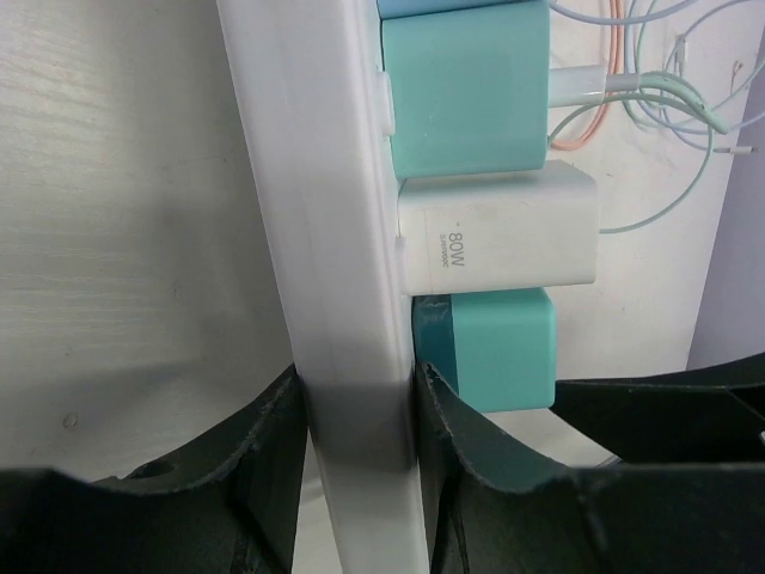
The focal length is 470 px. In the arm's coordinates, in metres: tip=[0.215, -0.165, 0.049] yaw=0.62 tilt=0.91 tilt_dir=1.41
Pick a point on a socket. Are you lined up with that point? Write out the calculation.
Socket: pixel (313, 181)
Where the gripper would land if lowered vertically: (291, 333)
Offset right in the picture ≈ -0.027 m, ignoring height (the point only appears right of the landing spot because of the viewpoint)
Offset up in the picture ≈ 0.057 m
Picture right, in the arm's axes = (cos(yaw), sin(yaw)) = (cos(0.62), sin(0.62)) = (0.814, 0.581)
Picture up, in the arm's axes = (-sin(yaw), cos(yaw)) = (-0.581, 0.814)
Move = offset right · picture right + offset up · picture up = -0.027 · (0.814, 0.581) + 0.057 · (-0.581, 0.814) = (-0.055, 0.031) m
New position = tip + move = (0.215, -0.165) + (-0.055, 0.031) = (0.160, -0.134) m
Distance to move = √((-0.055)² + 0.031²) = 0.063 m
Lined up (within 0.02 m)? 0.063 ≥ 0.02, so no
